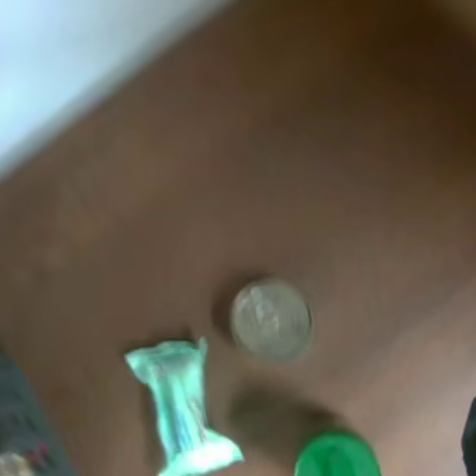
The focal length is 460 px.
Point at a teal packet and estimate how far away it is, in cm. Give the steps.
Location: (168, 365)
Edges: (160, 343), (202, 473)
Apparent span = sqrt((202 - 160)^2 + (473 - 343)^2) = 137 px
Actual span ≈ 12.3 cm
Distance = focal length * actual span / apparent span = 460 * 12.3 / 137 = 41.3 cm
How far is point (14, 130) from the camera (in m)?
0.511
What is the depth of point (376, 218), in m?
0.456
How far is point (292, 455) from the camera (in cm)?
42.7
